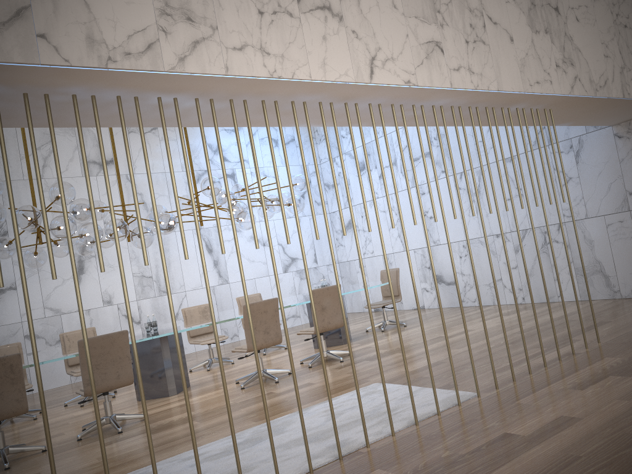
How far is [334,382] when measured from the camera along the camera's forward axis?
5996 millimetres

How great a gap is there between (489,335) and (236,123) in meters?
4.92

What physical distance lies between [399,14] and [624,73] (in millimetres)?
3458

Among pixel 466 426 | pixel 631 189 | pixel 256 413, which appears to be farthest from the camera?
pixel 631 189

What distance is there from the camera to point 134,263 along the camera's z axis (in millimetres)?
10710

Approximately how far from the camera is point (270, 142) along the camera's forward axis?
3669 millimetres

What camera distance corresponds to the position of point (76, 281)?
286cm

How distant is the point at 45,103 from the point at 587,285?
5.13m

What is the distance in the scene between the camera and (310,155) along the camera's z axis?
13.5 m

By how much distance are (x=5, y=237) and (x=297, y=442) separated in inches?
190

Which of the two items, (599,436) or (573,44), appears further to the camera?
(573,44)

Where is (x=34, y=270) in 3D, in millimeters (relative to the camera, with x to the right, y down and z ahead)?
(-4990, 597, 9715)

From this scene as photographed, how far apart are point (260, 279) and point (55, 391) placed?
15.3 ft

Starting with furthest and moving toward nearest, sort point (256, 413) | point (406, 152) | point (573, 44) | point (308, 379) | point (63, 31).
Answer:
1. point (406, 152)
2. point (308, 379)
3. point (573, 44)
4. point (256, 413)
5. point (63, 31)

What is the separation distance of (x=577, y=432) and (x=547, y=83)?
130 inches

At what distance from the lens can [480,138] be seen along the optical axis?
973 cm

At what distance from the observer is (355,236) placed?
156 inches

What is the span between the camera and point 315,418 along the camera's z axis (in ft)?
15.2

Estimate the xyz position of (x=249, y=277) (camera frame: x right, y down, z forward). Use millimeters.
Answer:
(-1465, 892, 12082)

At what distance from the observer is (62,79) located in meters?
2.89

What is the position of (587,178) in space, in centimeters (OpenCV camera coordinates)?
(409, -88, 826)

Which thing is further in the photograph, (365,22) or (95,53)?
(365,22)

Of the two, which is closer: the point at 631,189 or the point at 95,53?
the point at 95,53
